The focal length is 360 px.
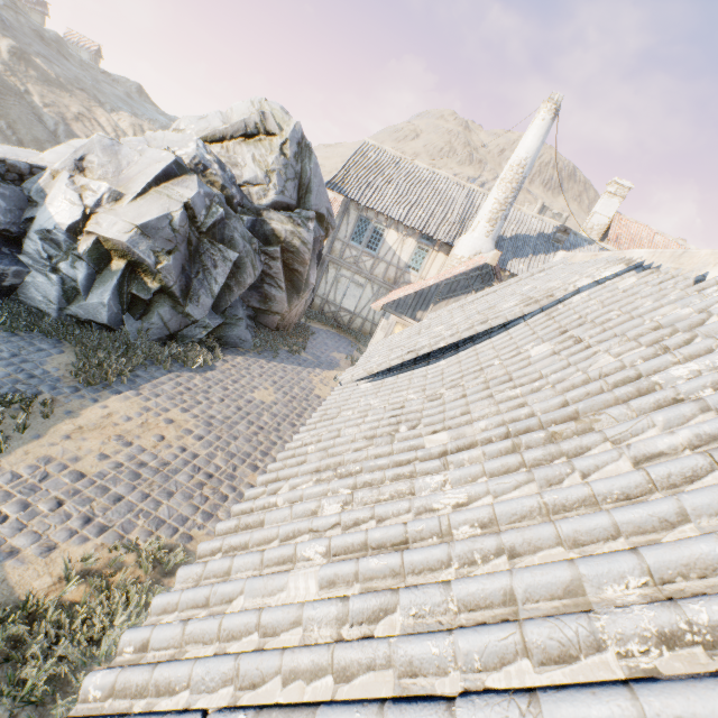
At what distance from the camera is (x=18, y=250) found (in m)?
8.70

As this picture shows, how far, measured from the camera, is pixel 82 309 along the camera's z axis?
344 inches

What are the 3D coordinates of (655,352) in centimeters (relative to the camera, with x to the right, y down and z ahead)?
(183, -4, 222)

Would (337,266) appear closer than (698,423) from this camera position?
No

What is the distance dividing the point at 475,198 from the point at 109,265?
15907mm

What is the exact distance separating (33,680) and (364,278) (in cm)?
1620

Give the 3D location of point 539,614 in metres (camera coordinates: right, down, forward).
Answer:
(0.54, 0.76, 1.07)

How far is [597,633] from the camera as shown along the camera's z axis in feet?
3.03

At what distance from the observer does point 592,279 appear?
4074 mm

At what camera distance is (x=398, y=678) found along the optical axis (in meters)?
1.06

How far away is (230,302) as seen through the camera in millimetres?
11305

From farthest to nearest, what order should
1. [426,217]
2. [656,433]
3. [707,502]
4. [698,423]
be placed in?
1. [426,217]
2. [656,433]
3. [698,423]
4. [707,502]

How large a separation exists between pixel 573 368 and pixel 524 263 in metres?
15.3

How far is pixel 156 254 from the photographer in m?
9.29

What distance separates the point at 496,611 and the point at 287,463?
2.14 m

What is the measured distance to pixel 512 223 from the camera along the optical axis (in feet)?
56.6

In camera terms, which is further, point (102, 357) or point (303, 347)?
point (303, 347)

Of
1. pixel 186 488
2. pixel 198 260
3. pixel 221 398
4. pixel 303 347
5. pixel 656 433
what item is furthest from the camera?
pixel 303 347

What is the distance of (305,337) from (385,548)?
44.5 ft

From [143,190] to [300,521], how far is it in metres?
10.6

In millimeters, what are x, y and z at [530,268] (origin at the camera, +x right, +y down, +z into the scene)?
(7599, -4011, 15945)

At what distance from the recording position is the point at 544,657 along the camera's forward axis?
946 millimetres

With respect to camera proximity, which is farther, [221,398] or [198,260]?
[198,260]
